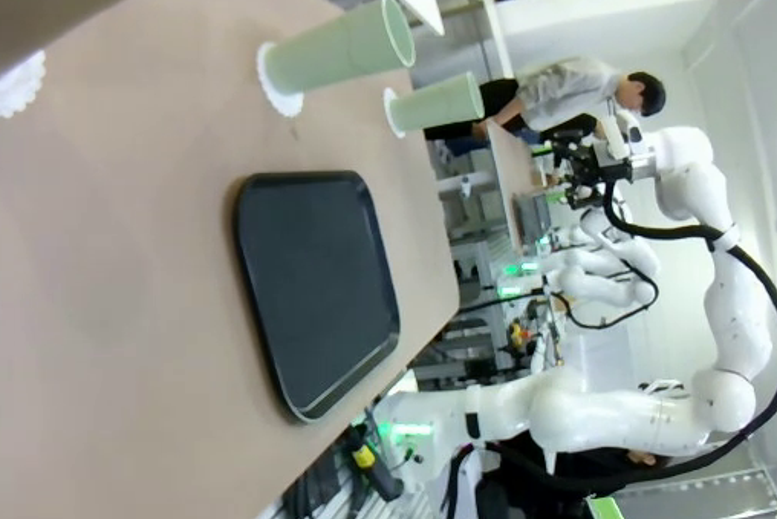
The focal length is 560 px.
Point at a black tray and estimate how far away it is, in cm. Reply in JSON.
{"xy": [308, 238], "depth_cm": 63.8}
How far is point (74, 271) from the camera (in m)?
0.330
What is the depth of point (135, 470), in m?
0.354
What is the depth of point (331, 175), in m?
0.698
